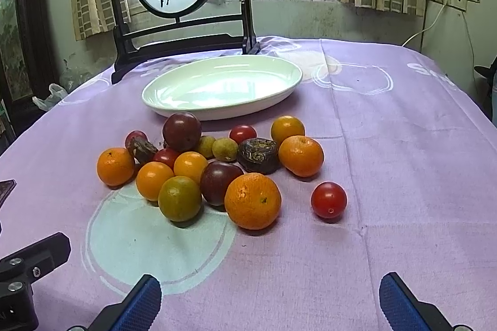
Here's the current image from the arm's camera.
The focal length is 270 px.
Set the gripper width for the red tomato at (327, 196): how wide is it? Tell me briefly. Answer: Around 29 millimetres, I'd say.
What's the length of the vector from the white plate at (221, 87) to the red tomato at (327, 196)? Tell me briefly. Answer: Estimated: 317 millimetres.
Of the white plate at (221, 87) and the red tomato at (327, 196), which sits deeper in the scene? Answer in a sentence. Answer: It would be the white plate.
